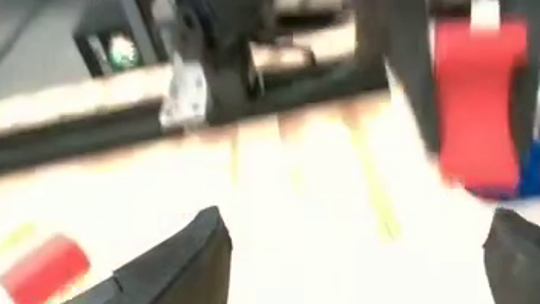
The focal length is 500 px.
The gripper needs to line up with the red block at (54, 263); what side-to-side move does that take in centimeters? Use a full sentence.
=> Laterally, the red block at (54, 263) lies away from the gripper tips by 21.2 cm to the left.
Along the approach axis, how far is the red block at (54, 263) ahead of the jaws in centimeters? Use a full sentence.
=> The forward offset of the red block at (54, 263) from the gripper's fingertips along the approach axis is 23.7 cm.
in gripper frame, up/down to the red block at (54, 263) in centimeters? Use a full sentence.
=> In the end effector frame, the vertical misalignment between the approach axis and the red block at (54, 263) is 16.0 cm down.
